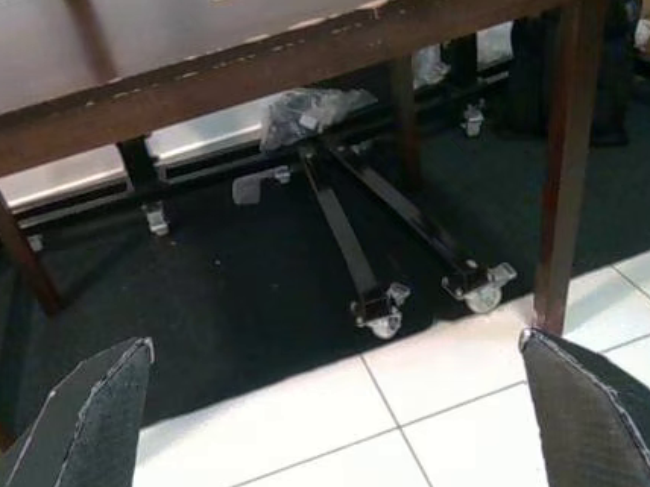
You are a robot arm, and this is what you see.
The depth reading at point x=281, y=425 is 972 mm.
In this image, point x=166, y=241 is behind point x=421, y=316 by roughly 296 mm.
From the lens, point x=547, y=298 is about 981 mm away.
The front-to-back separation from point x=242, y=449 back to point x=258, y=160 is 486 mm.
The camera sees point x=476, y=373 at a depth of 999 mm.
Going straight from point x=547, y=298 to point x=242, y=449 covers 532 mm.
